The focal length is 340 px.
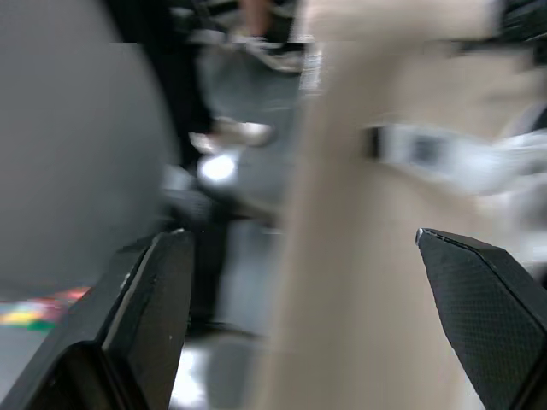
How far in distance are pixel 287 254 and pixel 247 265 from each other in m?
0.04

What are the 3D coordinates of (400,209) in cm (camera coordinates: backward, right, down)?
(-21.1, 8.1, 0.1)

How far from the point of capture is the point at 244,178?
1.336 feet

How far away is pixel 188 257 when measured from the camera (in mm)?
96

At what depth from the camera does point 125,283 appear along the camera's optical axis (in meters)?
0.07

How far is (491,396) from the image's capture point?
0.07m

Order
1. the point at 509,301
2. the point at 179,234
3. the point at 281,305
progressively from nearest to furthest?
the point at 509,301 < the point at 179,234 < the point at 281,305

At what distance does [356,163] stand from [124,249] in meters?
0.19

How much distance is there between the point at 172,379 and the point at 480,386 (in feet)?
0.22

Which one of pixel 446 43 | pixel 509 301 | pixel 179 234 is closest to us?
pixel 509 301

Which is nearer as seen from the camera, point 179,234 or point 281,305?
point 179,234

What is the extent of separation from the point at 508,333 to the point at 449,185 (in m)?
0.16

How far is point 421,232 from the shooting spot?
101 millimetres

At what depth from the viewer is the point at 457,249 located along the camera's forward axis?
0.08 m

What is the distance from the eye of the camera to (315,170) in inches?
9.52

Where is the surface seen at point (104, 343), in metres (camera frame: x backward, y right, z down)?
(-0.055, -0.028, 0.022)

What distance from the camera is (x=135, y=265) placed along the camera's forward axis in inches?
2.76

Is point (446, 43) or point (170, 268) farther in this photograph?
point (446, 43)

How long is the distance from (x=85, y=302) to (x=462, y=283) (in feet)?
0.27

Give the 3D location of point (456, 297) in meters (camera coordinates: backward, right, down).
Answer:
(-0.081, 0.045, 0.022)

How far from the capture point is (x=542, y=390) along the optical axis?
0.190 feet

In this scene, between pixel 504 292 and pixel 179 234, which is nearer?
pixel 504 292
